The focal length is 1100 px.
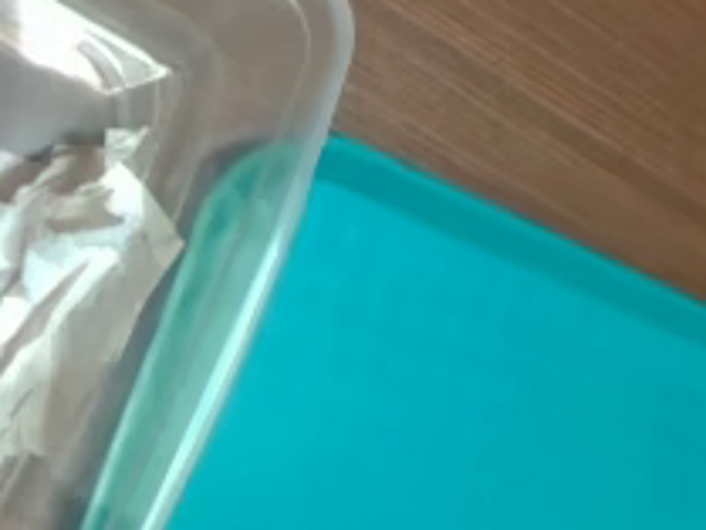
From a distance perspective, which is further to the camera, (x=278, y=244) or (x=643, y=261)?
(x=643, y=261)

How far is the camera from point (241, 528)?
0.384 m

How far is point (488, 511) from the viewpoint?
432 millimetres

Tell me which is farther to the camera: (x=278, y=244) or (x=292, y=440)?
(x=292, y=440)

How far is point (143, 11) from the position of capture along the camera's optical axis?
360 mm

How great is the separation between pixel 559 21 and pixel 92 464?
10.14 inches

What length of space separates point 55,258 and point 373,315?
140 mm

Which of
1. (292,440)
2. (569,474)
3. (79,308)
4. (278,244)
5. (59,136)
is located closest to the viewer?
(278,244)

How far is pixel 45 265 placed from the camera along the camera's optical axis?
302 millimetres

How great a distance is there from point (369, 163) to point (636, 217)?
0.145m

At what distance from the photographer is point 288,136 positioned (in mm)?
285

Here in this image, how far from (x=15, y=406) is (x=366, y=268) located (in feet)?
0.458

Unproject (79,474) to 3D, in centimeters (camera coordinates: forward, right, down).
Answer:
(34.8, -8.3, 6.3)

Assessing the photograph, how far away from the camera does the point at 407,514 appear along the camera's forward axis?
0.415 meters

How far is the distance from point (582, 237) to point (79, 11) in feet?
0.737

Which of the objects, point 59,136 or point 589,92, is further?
point 589,92

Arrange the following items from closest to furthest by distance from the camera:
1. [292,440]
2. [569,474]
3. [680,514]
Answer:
[292,440] → [569,474] → [680,514]

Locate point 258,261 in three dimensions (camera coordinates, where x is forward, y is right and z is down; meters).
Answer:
(0.278, -0.023, -0.001)

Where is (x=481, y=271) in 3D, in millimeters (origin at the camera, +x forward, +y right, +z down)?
(431, 51, 2)

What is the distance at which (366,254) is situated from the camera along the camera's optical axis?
16.00 inches

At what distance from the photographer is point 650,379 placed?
1.550ft

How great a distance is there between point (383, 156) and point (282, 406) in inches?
3.72

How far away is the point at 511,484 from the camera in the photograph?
437 mm
